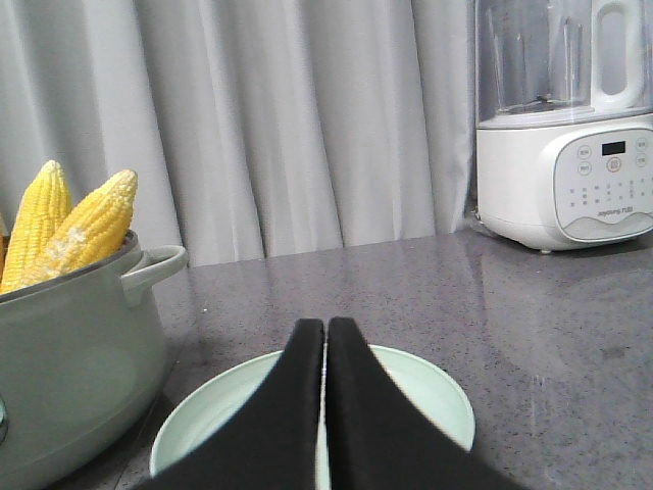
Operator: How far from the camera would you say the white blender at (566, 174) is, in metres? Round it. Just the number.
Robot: 0.60
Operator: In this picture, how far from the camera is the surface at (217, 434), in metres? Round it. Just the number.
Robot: 0.07
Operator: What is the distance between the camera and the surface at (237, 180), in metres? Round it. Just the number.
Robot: 0.78
